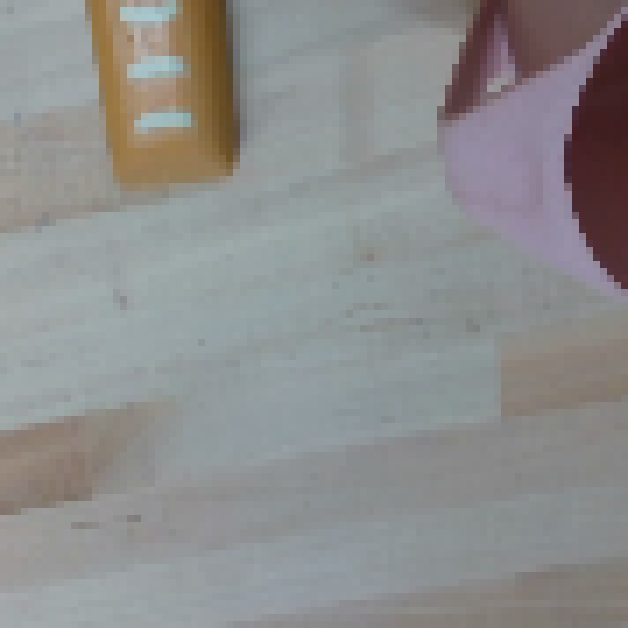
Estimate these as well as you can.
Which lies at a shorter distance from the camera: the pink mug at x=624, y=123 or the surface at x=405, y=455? The pink mug at x=624, y=123.
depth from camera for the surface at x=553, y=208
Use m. Around 0.251 m.
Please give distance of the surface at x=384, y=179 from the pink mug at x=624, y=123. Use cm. Around 8.9 cm.
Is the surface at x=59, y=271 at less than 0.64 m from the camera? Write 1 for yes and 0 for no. 1
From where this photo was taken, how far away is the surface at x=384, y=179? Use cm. Around 33.9 cm.
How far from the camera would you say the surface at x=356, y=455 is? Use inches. Around 15.5 in.
